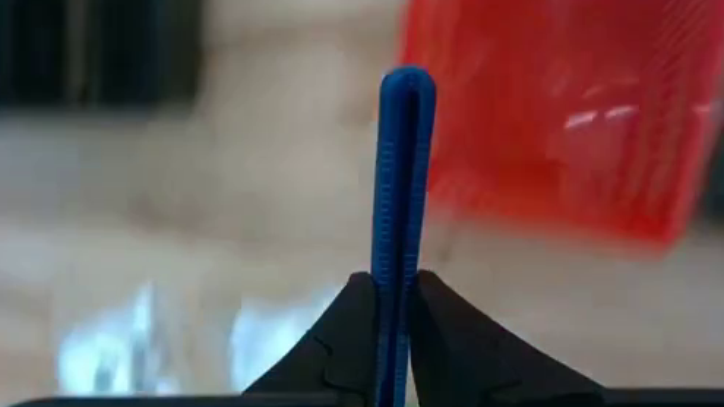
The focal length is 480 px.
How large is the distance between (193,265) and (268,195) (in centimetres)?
7.0

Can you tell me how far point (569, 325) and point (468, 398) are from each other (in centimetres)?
18.7

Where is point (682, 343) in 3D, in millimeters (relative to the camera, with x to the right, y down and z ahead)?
(146, 64, 215)

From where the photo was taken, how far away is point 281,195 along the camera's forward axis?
279mm

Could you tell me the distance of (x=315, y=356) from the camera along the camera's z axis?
68mm

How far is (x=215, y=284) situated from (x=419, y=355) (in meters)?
0.227

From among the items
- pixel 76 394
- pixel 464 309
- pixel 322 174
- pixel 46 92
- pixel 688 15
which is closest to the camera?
pixel 464 309

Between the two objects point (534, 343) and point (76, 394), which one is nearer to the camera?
point (534, 343)

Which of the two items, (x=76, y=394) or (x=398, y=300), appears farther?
(x=76, y=394)

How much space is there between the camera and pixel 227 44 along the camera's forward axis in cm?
28.9

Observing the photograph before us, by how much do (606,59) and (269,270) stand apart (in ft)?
0.677

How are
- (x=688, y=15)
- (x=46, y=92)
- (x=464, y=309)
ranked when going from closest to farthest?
(x=464, y=309)
(x=688, y=15)
(x=46, y=92)

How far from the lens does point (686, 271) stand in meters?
0.214

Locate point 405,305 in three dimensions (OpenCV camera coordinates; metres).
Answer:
(0.009, 0.022, 0.102)

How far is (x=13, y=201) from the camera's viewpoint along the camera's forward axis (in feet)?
1.152

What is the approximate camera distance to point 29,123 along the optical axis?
1.127ft

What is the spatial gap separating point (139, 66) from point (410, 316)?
0.281 metres

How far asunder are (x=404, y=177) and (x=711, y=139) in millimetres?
183

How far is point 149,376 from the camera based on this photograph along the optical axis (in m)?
0.313

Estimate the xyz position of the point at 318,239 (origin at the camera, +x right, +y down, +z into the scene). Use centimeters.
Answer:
(-2.5, 2.1, 27.2)

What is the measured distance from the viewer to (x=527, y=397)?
0.057 metres

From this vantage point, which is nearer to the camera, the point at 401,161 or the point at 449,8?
the point at 401,161

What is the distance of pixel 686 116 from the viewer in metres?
0.209
